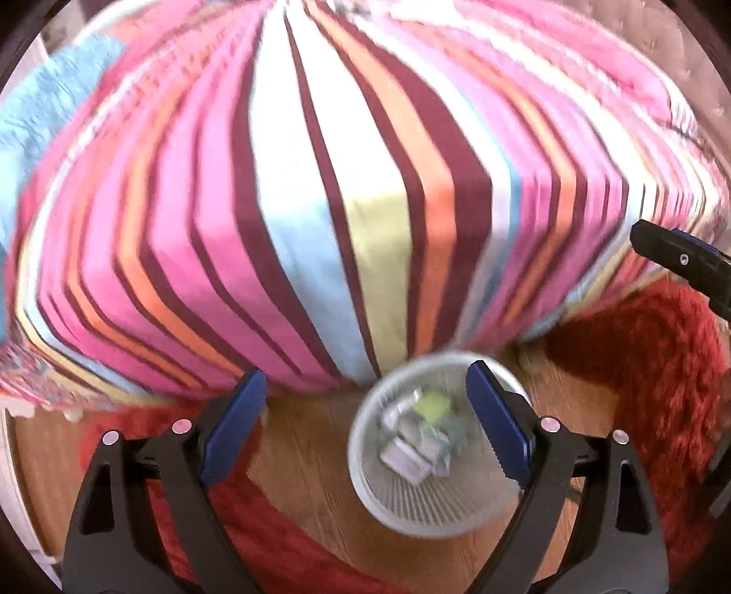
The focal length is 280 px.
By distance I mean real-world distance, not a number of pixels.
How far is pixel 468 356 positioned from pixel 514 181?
25.6 centimetres

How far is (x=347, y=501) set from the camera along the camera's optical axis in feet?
1.487

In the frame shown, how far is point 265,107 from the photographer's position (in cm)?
13.8

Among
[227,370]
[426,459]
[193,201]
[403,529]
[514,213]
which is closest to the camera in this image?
[193,201]

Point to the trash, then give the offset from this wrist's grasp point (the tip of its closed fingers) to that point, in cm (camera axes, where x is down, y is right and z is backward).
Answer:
(414, 441), offset (20.1, 7.9, -28.0)

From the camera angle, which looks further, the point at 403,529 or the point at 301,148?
the point at 403,529

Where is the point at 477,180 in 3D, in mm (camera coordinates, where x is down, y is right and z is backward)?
(-59, 57, -128)

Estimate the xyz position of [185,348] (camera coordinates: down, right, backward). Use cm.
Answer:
(3.9, -13.6, -17.9)

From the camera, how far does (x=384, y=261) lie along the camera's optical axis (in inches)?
5.93

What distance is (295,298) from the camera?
0.160m

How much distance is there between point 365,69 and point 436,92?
0.185 ft

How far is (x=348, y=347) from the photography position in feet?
0.746

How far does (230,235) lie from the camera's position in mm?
122

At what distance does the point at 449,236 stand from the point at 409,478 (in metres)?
0.424

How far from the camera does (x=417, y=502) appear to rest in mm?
337

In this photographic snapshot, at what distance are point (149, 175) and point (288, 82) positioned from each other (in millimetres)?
113

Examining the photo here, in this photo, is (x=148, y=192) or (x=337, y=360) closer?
(x=148, y=192)

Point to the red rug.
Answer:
(639, 365)

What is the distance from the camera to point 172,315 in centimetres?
14.5
